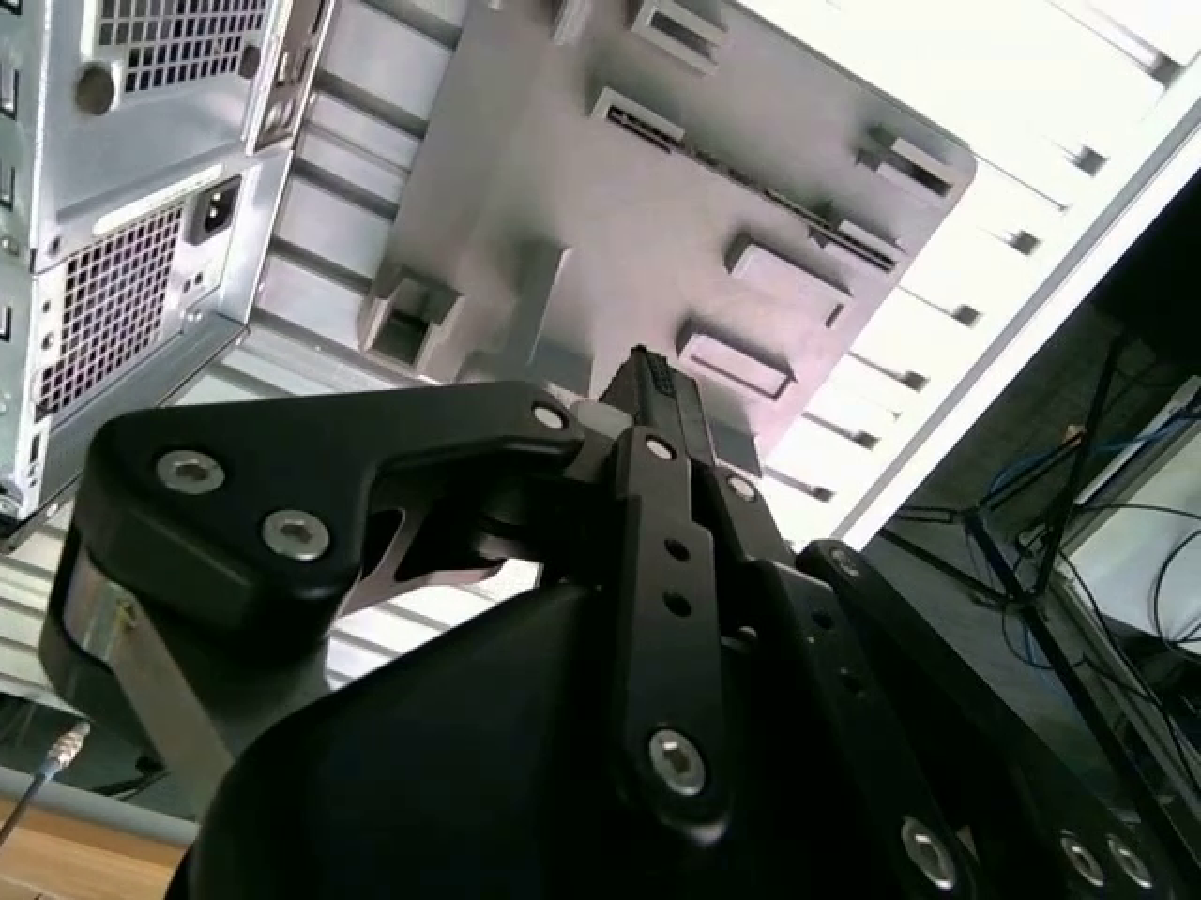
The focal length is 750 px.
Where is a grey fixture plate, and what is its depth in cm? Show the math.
Location: (528, 179)
Endpoints: (426, 136), (882, 297)
Size in pixels = √((882 - 426)² + (297 - 136)²) = 484 px
Physical size ≈ 21.7 cm
Distance from the camera = focal length × physical size / size in pixels = 750 × 21.7 / 484 = 33.6 cm
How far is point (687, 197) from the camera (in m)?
0.324
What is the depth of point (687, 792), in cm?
6.4
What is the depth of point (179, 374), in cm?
31.3
